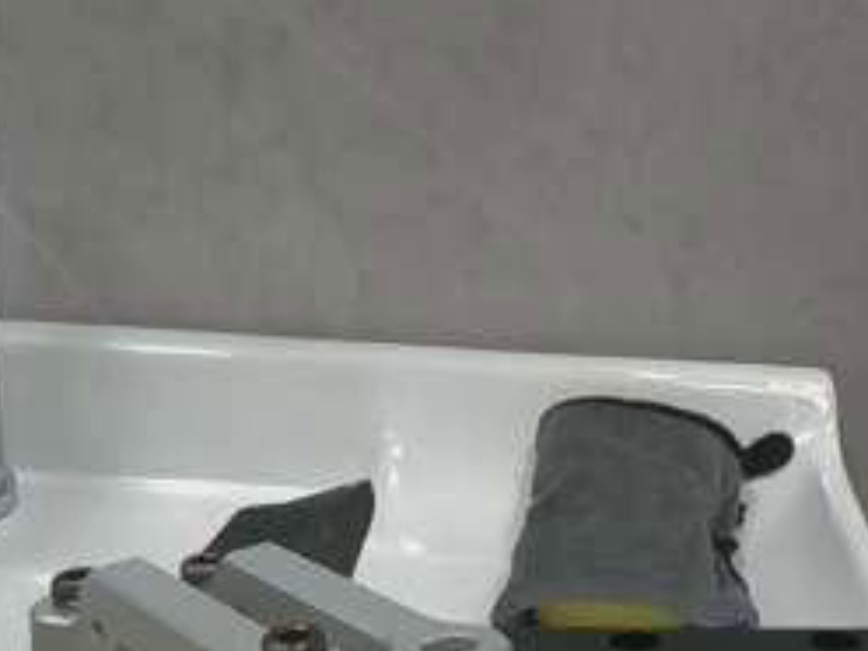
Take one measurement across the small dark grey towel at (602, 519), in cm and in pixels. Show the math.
True span ≈ 8.8 cm
Edge pixels: (531, 505), (733, 547)
Apparent span = √((733 − 531)² + (547 − 505)²) = 206 px
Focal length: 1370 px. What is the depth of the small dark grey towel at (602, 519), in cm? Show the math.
Distance = focal length × true span / apparent span = 1370 × 8.8 / 206 = 58.5 cm
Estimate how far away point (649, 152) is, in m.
0.67
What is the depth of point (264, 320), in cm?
67.7
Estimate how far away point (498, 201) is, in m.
0.67
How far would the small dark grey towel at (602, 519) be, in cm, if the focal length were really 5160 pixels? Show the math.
Distance = focal length × true span / apparent span = 5160 × 8.8 / 206 = 220.4 cm
